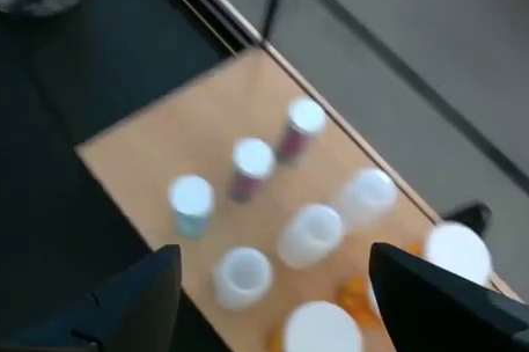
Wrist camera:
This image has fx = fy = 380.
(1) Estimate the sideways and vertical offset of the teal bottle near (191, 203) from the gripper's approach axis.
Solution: Left by 1.8 in; down by 1.0 in
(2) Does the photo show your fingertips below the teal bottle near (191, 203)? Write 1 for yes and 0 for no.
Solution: 1
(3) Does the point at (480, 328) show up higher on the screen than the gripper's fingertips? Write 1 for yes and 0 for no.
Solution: 0
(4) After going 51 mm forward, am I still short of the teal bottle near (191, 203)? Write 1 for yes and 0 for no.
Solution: 1
